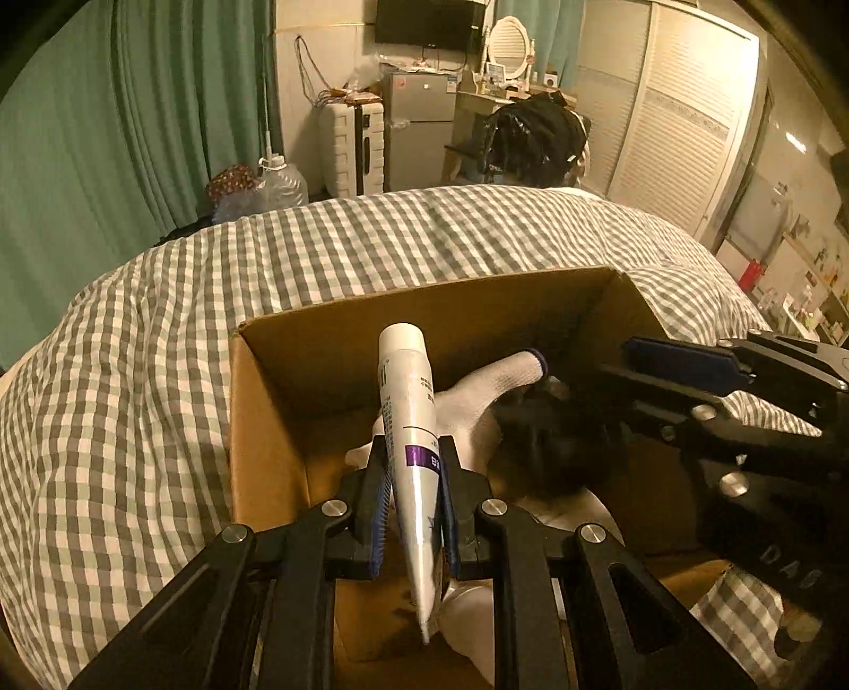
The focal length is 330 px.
Q: Suppose the fingers open to 0.032 m. Is the white tube narrow enough to slip between them? Reply YES or NO.
A: YES
Q: Is the white glove to the left or right of the open cardboard box at pixel [266, 425] in the image?
A: right
Q: Keeping the open cardboard box at pixel [266, 425] where it is, which way must the white tube be moved to reach it, right or left?
A: left
Q: From the camera's viewpoint, does the white tube sit closer or farther than the white glove?
A: closer
